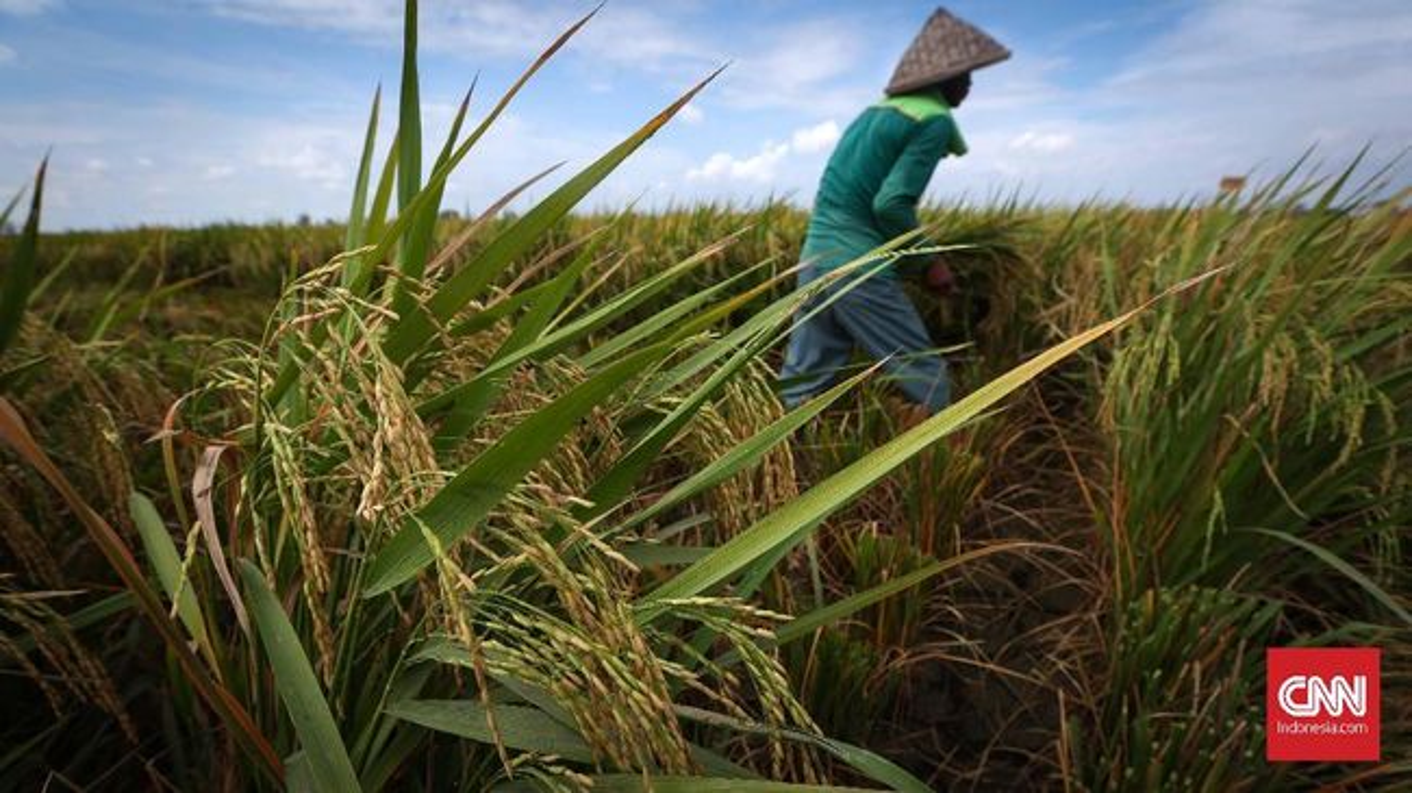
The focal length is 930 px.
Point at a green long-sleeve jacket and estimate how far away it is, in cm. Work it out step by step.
Pixel: (878, 177)
Endpoints: (813, 266), (937, 98)
Span in the image = √((937 − 813)² + (266 − 98)²) = 209 px
Actual span ≈ 66.3 cm
Depth = focal length × actual span / span in the image = 930 × 66.3 / 209 = 295.0 cm
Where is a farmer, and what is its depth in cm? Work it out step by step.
Pixel: (885, 214)
Endpoints: (802, 400), (941, 9)
Span in the image = √((941 − 802)² + (400 − 9)²) = 415 px
Actual span ≈ 132.4 cm
Depth = focal length × actual span / span in the image = 930 × 132.4 / 415 = 296.7 cm
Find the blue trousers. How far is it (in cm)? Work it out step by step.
Pixel: (867, 333)
Endpoints: (791, 331), (946, 361)
Span in the image = √((946 − 791)² + (361 − 331)²) = 158 px
Actual span ≈ 48.1 cm
Depth = focal length × actual span / span in the image = 930 × 48.1 / 158 = 283.1 cm
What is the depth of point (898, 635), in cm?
178.0
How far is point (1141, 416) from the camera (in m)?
1.943
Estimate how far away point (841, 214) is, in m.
3.021
